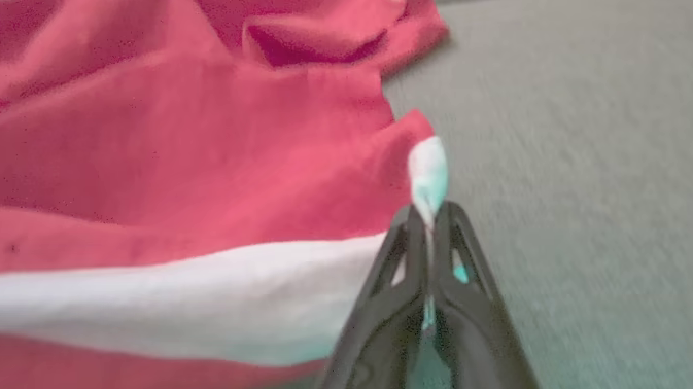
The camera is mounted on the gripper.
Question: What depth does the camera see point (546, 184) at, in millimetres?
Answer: 178

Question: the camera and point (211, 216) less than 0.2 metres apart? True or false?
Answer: True.

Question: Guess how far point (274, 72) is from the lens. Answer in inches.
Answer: 7.8

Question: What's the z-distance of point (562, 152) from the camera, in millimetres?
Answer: 189

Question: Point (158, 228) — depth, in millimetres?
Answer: 166

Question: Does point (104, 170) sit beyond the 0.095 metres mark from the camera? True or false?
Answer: True.

